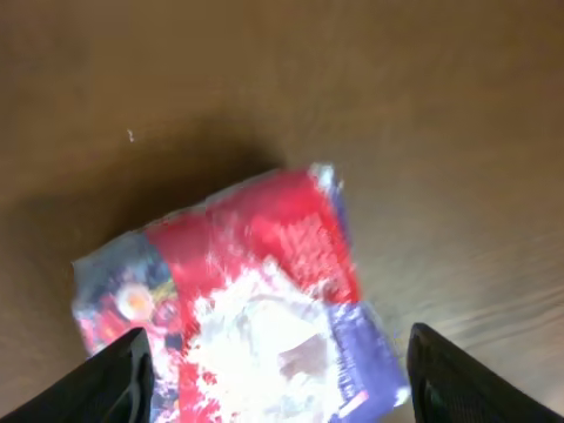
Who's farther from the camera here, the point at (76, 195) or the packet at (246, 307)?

point at (76, 195)

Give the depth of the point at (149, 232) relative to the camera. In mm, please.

163

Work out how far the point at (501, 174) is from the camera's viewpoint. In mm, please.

276

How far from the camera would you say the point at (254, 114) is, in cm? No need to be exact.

22

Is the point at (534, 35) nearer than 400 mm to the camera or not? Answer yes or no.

Yes.

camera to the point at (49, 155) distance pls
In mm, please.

187

